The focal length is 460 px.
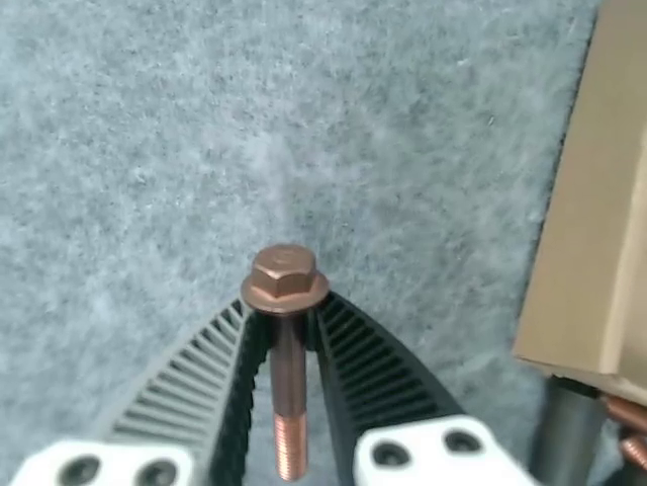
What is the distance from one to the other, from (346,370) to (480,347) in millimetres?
79

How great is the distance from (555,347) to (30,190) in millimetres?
166

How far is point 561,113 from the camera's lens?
0.17 meters

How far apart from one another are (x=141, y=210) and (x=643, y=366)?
0.595 ft

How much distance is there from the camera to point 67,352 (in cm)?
13.8

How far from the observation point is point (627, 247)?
4.97 inches

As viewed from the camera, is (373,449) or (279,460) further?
(279,460)

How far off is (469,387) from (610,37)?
0.438 feet

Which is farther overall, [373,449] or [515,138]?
[515,138]

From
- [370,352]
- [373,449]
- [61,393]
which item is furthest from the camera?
[61,393]

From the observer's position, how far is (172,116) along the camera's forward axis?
151mm

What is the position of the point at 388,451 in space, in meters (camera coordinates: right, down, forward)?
(0.011, 0.033, 0.074)

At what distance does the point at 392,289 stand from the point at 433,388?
0.07 metres

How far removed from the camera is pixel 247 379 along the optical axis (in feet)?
0.32

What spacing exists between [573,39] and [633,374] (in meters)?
0.12

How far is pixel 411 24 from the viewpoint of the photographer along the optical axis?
16.6 cm

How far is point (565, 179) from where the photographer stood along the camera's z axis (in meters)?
0.16

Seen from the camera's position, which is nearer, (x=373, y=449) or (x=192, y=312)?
(x=373, y=449)

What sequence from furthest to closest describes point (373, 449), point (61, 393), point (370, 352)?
point (61, 393), point (370, 352), point (373, 449)

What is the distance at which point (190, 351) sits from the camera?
9.9 cm

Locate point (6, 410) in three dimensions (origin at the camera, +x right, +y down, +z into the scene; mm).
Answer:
(-93, 49, 134)

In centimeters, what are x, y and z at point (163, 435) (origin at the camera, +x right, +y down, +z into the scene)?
(-2.7, 3.2, 7.8)

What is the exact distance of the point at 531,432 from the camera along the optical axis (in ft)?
0.51
